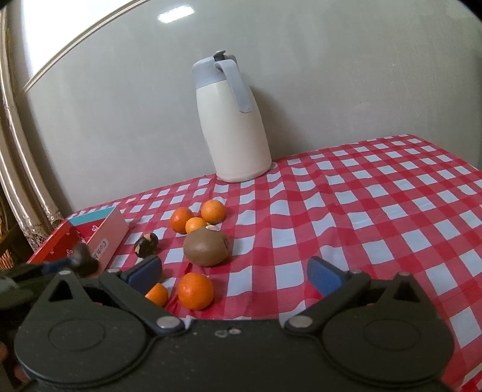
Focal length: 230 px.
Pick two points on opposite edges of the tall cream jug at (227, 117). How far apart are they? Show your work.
Actual size ≈ 12.2 cm
Endpoints: (200, 125), (258, 108)
Size in pixels = sqrt((258 - 200)^2 + (125 - 108)^2) = 60 px
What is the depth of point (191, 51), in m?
0.46
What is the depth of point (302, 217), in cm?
30.5
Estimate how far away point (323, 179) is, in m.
0.38
